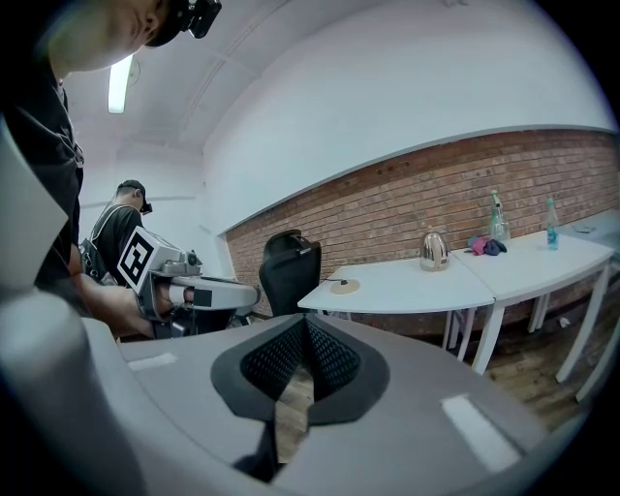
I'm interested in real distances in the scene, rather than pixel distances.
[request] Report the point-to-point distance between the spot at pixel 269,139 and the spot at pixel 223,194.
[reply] 107cm
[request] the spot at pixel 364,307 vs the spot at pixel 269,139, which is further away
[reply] the spot at pixel 269,139
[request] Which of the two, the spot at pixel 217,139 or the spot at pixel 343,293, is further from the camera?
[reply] the spot at pixel 217,139
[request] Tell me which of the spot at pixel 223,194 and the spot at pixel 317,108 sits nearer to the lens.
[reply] the spot at pixel 317,108
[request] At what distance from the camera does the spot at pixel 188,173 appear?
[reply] 201cm
